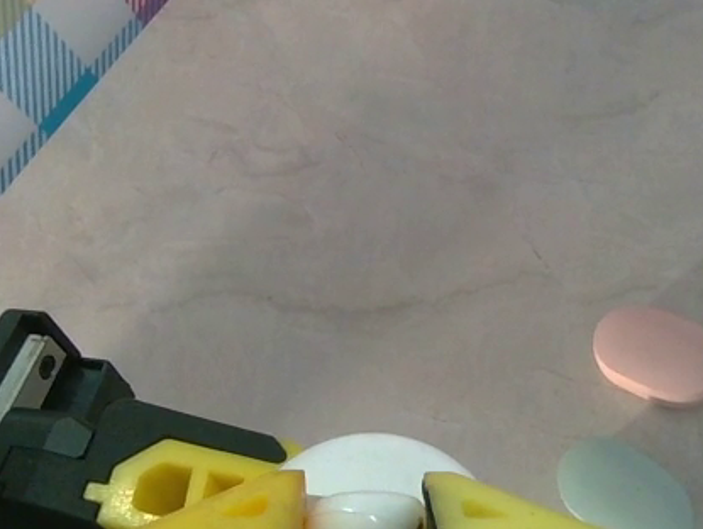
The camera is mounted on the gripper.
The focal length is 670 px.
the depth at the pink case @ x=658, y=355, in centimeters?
About 31.9 cm
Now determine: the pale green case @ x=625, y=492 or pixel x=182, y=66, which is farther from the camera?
Pixel x=182, y=66
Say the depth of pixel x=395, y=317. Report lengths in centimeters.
About 41.4 cm
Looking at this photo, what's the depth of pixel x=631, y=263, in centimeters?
About 37.5 cm
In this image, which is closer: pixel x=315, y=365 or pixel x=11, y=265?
Pixel x=315, y=365
